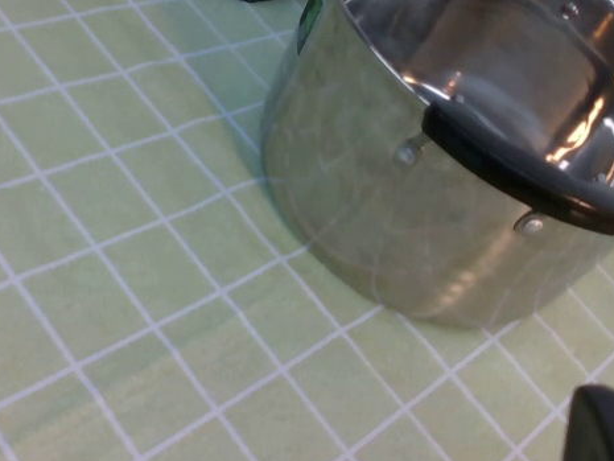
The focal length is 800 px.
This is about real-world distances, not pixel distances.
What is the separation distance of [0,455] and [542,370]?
0.28 meters

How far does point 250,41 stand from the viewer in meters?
0.52

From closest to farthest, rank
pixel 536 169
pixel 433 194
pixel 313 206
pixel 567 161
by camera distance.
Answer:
pixel 536 169
pixel 433 194
pixel 313 206
pixel 567 161

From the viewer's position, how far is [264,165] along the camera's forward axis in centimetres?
45.0

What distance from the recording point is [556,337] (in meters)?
0.47

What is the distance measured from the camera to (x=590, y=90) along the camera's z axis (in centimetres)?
49.5

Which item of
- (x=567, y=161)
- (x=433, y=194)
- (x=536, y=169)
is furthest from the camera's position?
(x=567, y=161)

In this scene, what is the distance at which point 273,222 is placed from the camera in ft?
1.42

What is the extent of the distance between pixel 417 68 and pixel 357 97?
19.0 cm

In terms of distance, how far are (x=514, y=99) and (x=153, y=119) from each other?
0.24 metres

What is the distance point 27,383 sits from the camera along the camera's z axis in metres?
0.33

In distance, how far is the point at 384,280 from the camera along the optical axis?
407 millimetres

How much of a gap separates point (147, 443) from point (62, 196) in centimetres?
13.0

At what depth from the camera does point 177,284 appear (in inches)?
15.21

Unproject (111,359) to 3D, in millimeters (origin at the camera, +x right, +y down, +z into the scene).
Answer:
(-85, 56, 350)

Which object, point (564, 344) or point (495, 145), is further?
point (564, 344)

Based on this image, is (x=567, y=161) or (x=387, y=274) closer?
(x=387, y=274)

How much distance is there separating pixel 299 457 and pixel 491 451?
0.343 ft

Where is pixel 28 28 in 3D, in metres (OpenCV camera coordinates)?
(-0.155, -0.112, 0.448)

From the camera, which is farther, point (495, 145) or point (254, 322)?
point (254, 322)

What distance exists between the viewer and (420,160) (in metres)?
0.34

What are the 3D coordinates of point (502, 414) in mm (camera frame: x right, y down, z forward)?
(101, 95, 416)

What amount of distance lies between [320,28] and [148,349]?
16.6 centimetres
